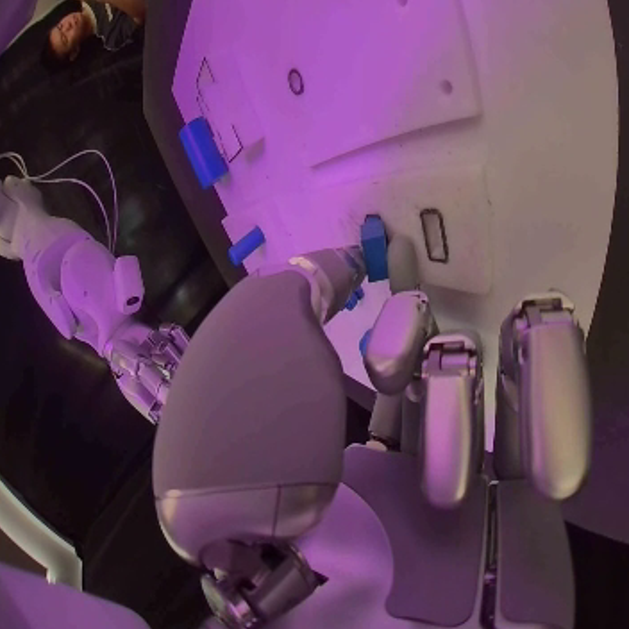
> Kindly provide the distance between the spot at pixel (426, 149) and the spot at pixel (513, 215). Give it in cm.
4.5
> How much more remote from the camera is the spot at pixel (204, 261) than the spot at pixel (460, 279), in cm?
109.0
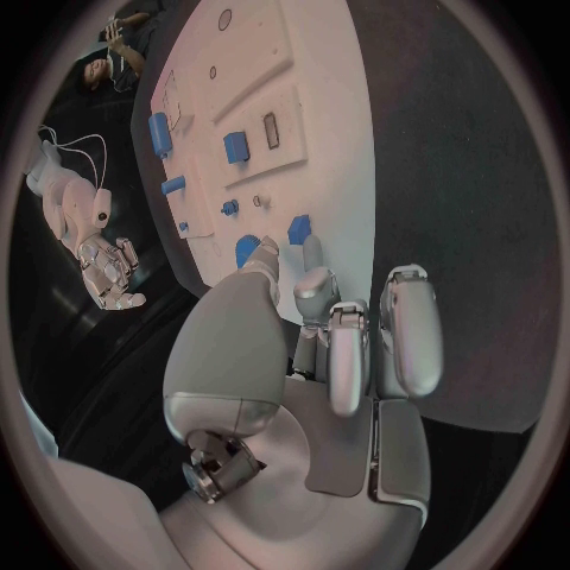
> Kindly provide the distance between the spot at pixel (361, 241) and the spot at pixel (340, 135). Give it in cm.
7.0
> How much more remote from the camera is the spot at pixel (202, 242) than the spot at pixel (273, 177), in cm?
15.6
